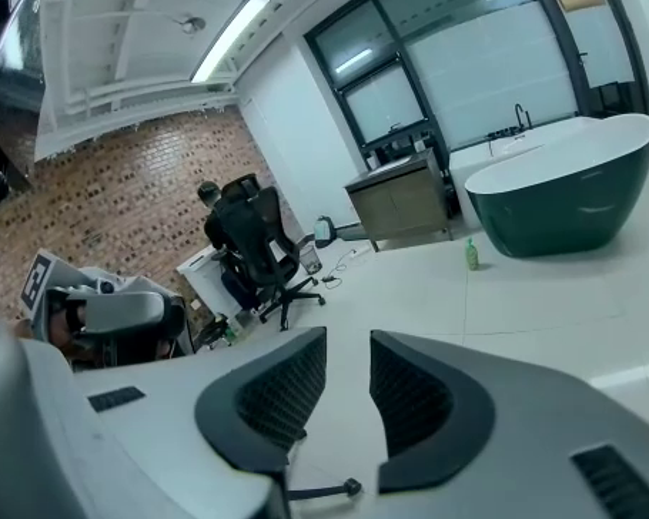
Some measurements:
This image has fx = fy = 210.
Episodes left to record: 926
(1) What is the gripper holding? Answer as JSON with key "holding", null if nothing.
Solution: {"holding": null}
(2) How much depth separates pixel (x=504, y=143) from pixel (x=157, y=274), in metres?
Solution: 0.50
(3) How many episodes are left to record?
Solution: 926 episodes
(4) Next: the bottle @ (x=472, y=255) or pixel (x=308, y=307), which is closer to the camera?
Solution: bottle @ (x=472, y=255)
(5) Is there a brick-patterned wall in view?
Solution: Yes, there is a brick-patterned wall on the left.
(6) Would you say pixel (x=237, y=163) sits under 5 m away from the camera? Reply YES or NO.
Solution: YES
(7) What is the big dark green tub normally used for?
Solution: It is normally used for taking a bath.
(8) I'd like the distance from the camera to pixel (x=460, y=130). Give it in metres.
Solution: 1.74
